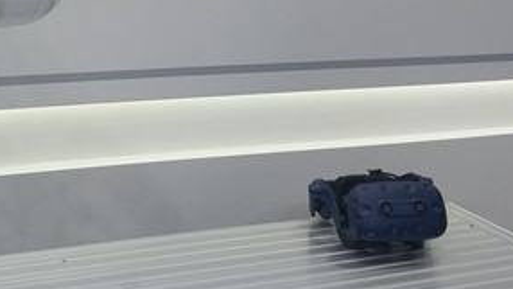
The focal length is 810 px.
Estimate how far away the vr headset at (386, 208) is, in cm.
168.5
